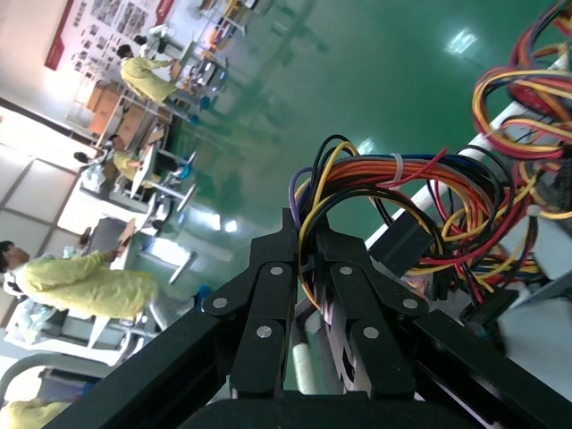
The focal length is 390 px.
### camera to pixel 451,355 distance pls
Around 0.09 metres.

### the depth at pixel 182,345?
About 0.09 metres.

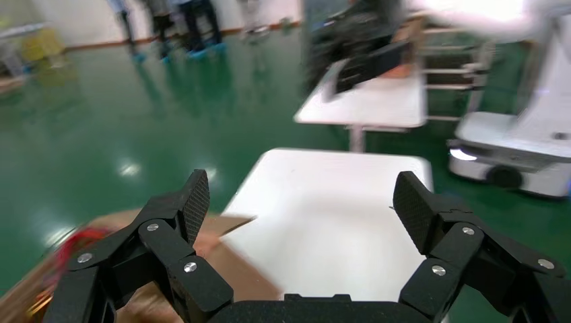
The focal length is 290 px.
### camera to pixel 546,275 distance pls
Around 0.09 metres.

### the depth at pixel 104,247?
About 0.10 metres.

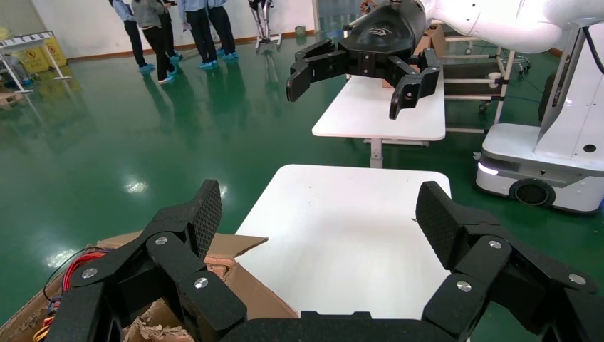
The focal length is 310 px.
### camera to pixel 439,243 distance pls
Around 0.13 metres.

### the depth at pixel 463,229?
About 0.12 metres.

